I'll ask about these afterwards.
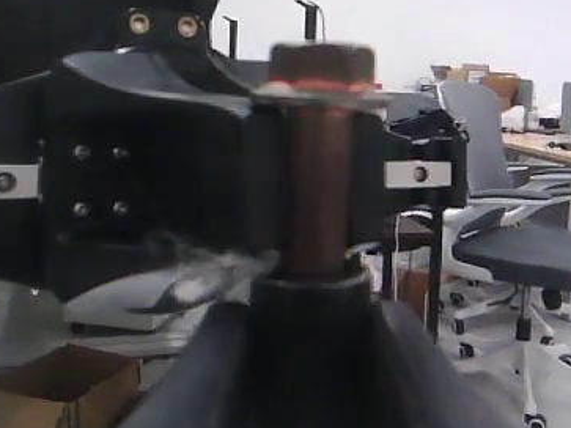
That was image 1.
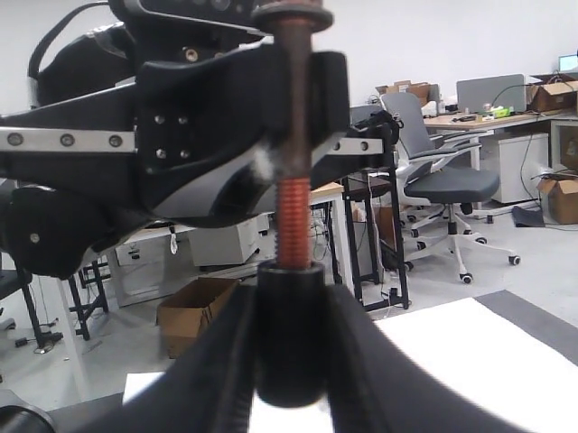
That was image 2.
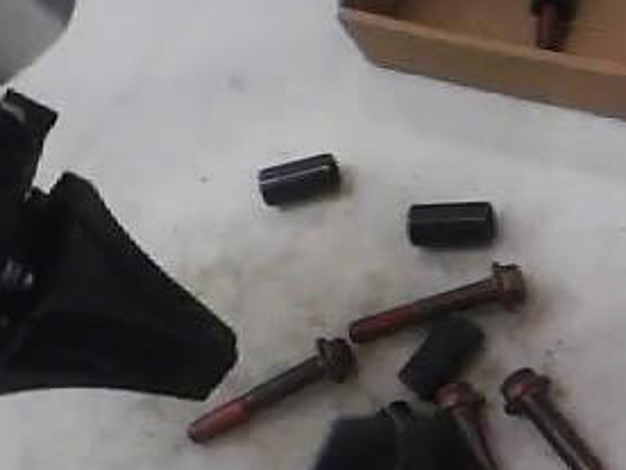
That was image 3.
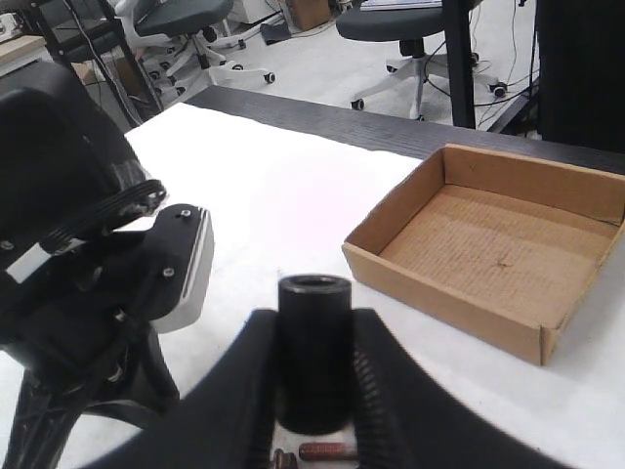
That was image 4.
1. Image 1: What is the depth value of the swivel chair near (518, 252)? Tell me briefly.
The swivel chair near (518, 252) sits 2.62 m from the camera.
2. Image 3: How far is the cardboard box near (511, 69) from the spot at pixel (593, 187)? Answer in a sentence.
The straight-line distance between the cardboard box near (511, 69) and the spot at pixel (593, 187) is 0.06 m.
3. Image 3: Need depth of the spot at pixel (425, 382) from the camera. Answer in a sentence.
Measured from the camera, the spot at pixel (425, 382) is 0.42 m away.
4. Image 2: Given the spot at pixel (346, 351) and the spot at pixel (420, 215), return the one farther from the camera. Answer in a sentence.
Looking at the spot at pixel (346, 351) and the spot at pixel (420, 215), the one further back is the spot at pixel (420, 215).
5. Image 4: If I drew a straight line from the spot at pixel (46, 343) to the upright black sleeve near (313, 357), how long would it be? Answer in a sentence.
The estimated distance from the upright black sleeve near (313, 357) to the spot at pixel (46, 343) is 0.18 m.
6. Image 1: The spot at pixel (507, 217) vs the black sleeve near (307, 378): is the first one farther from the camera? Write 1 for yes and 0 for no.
1
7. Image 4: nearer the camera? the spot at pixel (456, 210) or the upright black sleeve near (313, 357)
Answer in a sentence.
Of the two, the spot at pixel (456, 210) and the upright black sleeve near (313, 357), the one nearest the camera is the upright black sleeve near (313, 357).
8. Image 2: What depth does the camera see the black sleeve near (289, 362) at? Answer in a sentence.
Along the camera's viewing axis, the black sleeve near (289, 362) is 0.11 m out.
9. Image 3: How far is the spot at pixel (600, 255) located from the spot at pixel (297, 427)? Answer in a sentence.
The estimated distance from the spot at pixel (297, 427) to the spot at pixel (600, 255) is 0.14 m.
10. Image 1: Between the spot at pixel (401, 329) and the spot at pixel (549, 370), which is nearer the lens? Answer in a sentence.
The spot at pixel (549, 370) and the spot at pixel (401, 329) differ in depth, and the closer of them is the spot at pixel (401, 329).
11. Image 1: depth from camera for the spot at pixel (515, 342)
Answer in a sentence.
The range from the camera to the spot at pixel (515, 342) is 2.77 m.
